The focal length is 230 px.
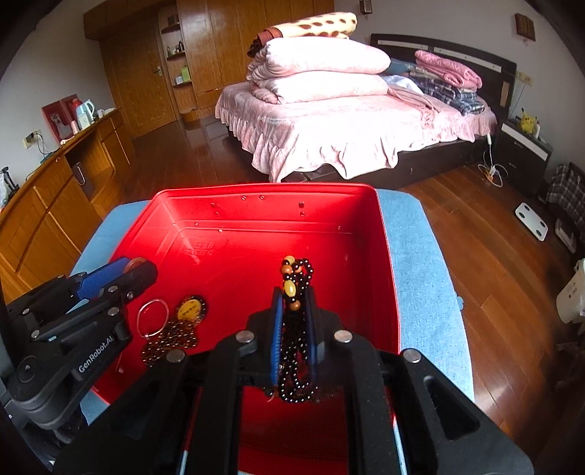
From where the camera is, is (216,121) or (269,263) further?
(216,121)

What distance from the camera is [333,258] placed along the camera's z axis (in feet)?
0.742

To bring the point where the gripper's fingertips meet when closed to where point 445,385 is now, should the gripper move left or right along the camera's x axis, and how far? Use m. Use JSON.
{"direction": "right", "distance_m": 0.046}

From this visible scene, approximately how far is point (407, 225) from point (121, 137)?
7.977 feet

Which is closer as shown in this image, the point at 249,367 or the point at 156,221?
the point at 249,367

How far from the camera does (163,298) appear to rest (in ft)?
0.689

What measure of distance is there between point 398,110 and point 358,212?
90.2cm

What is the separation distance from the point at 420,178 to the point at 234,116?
1237mm

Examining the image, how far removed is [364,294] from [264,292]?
0.093 meters

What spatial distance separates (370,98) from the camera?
0.881 m

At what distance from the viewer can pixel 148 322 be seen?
189mm

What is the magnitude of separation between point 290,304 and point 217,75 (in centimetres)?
329.6

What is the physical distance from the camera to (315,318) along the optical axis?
0.086 meters

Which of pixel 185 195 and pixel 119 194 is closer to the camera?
pixel 185 195

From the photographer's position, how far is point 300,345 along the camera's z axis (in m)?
0.099

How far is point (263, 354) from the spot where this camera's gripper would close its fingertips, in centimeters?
6.0

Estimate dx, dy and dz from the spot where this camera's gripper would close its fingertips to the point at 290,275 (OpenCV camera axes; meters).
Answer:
(-0.003, -0.018, -0.013)

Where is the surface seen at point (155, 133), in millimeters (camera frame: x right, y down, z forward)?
(-2097, -1612, 2650)

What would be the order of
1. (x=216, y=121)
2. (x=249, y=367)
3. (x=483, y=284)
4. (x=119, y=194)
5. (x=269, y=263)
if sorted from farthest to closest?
(x=216, y=121), (x=119, y=194), (x=483, y=284), (x=269, y=263), (x=249, y=367)

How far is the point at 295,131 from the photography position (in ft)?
2.301

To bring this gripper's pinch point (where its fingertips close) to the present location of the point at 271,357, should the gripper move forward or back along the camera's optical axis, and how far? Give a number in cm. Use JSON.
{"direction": "back", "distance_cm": 6.1}

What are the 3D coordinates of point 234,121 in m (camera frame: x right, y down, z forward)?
(-0.393, -0.789, 1.313)

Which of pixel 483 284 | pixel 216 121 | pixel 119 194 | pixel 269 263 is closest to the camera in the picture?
pixel 269 263

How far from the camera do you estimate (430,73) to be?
0.962m

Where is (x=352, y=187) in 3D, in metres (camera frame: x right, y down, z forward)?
(0.054, -0.049, 0.200)

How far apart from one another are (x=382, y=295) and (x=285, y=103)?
913mm

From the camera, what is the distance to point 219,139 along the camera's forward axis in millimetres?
1949
